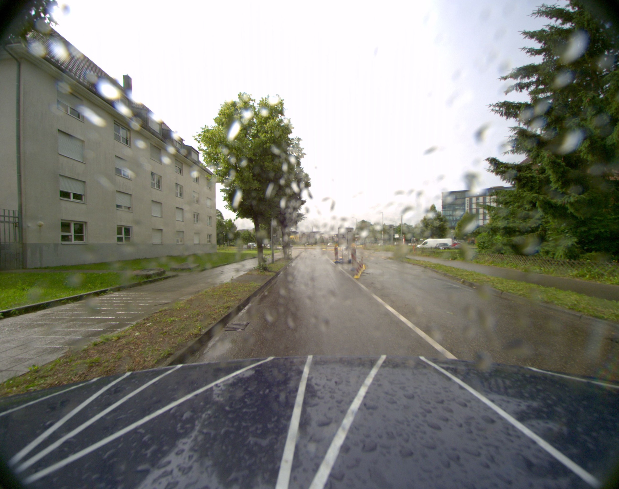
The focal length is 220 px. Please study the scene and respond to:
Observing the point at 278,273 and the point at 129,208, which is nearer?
the point at 278,273

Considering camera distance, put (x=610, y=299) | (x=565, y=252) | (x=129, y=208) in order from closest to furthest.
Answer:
(x=610, y=299), (x=565, y=252), (x=129, y=208)

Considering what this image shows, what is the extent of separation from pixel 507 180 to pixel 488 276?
6.52 metres

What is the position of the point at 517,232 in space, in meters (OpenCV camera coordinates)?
(12.01, -0.83, 12.61)

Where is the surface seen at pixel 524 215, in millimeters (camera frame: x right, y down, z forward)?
(13013, -1894, 13235)

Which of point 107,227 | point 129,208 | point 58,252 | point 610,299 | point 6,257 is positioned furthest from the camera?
point 129,208

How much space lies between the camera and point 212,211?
33296 mm

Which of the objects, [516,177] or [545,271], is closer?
[545,271]

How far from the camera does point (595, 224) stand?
34.4 feet

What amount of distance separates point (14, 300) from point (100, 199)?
1327cm

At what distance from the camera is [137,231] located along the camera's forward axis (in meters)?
18.8

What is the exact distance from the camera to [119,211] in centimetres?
1708

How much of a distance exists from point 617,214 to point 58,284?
2355cm

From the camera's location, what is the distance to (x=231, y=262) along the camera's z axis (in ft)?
55.9

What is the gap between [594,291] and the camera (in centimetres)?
675

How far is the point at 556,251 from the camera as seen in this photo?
34.4 ft

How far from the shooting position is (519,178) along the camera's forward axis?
12237 mm

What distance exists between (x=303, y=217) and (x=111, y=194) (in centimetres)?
1521

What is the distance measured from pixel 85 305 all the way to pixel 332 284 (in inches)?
298

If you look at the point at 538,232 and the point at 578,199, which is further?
the point at 538,232

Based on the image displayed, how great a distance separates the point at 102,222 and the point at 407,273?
20828 millimetres

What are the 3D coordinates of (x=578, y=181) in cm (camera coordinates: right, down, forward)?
(1364, -334, 1108)

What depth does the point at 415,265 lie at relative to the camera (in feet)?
50.2
